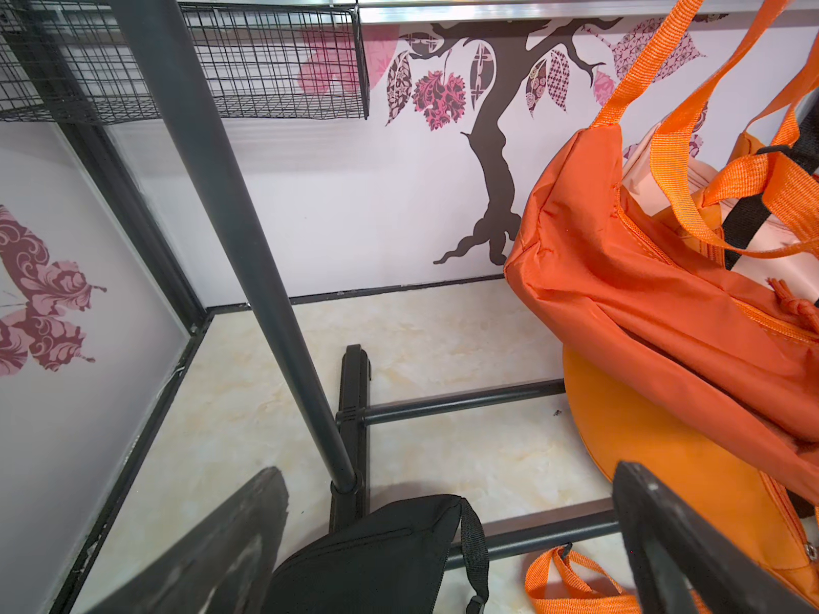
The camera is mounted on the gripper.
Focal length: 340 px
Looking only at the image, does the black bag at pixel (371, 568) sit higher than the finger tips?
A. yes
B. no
B. no
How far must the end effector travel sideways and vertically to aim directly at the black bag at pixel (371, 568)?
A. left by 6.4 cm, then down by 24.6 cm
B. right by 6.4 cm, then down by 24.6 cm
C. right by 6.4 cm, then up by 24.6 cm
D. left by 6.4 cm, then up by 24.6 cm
A. left by 6.4 cm, then down by 24.6 cm
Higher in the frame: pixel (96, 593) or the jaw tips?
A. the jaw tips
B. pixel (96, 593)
A. the jaw tips
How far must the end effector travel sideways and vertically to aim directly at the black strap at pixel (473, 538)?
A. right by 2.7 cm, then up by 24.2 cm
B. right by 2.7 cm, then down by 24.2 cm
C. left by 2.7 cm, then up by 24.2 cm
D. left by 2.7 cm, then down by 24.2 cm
B. right by 2.7 cm, then down by 24.2 cm
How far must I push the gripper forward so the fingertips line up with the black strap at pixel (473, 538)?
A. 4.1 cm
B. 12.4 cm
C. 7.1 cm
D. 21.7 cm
B. 12.4 cm
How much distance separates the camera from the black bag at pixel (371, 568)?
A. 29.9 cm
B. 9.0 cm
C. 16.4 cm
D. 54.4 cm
A. 29.9 cm
